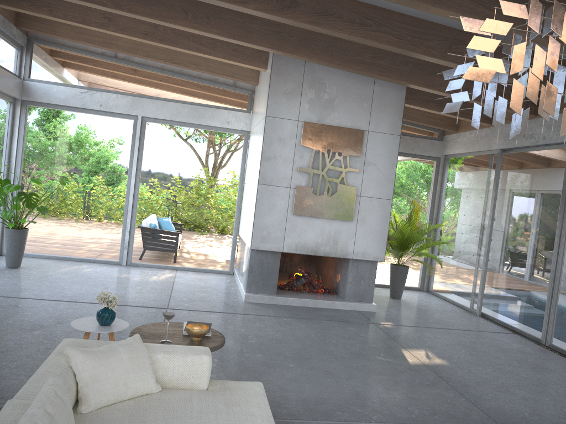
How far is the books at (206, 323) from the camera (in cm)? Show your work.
Edge pixels: (183, 327), (211, 329)
Actual size ~ 22.9 cm
Size in the image = sqrt((211 - 183)**2 + (329 - 327)**2) = 28 px
Focal length ~ 490 px
Depth = focal length * actual size / size in the image = 490 * 22.9 / 28 = 400.8 cm
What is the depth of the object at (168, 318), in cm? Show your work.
Edge pixels: (169, 311), (166, 343)
Actual size ~ 23.7 cm
Size in the image = sqrt((169 - 166)**2 + (343 - 311)**2) = 32 px
Depth = focal length * actual size / size in the image = 490 * 23.7 / 32 = 362.9 cm
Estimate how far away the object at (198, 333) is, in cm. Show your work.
Edge pixels: (185, 328), (209, 328)
Actual size ~ 18.2 cm
Size in the image = 209 - 185 = 24 px
Depth = focal length * actual size / size in the image = 490 * 18.2 / 24 = 371.6 cm
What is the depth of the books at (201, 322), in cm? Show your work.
Edge pixels: (183, 328), (211, 329)
Actual size ~ 22.8 cm
Size in the image = sqrt((211 - 183)**2 + (329 - 328)**2) = 28 px
Depth = focal length * actual size / size in the image = 490 * 22.8 / 28 = 399.0 cm
